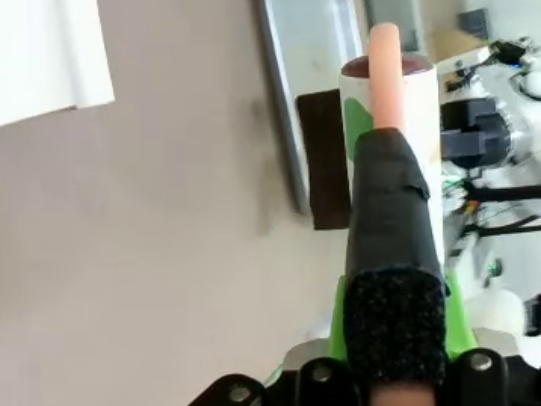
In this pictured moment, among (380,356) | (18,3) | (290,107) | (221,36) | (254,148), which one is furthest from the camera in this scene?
(290,107)

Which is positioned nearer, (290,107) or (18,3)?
(18,3)

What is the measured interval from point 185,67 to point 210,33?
66mm

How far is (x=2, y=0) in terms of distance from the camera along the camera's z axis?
32.8 cm

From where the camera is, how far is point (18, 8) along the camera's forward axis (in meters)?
0.331

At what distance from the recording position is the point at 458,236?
243.9cm

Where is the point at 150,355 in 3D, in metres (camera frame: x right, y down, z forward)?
(-0.114, 0.140, 0.486)

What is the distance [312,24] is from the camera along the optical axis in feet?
2.722

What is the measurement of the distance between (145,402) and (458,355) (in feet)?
1.387

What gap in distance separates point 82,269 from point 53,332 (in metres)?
0.058

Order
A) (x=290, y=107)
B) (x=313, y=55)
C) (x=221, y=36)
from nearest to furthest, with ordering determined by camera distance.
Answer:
(x=221, y=36) → (x=290, y=107) → (x=313, y=55)

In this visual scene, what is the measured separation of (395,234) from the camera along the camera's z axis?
123 millimetres

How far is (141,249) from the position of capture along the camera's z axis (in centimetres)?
49.1

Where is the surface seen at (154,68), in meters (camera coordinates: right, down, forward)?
(-0.117, -0.130, 0.521)

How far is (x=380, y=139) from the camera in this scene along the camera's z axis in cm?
16.8

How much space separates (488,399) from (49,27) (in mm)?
344

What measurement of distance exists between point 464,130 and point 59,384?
525 millimetres

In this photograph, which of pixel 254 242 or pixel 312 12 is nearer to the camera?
pixel 254 242

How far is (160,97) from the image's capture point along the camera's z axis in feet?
1.726

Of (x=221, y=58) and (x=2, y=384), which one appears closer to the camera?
(x=2, y=384)

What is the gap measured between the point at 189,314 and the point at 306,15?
508mm

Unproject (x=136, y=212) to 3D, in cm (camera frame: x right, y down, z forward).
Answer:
(-12.2, 0.9, 49.0)

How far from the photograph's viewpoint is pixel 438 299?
0.356 feet
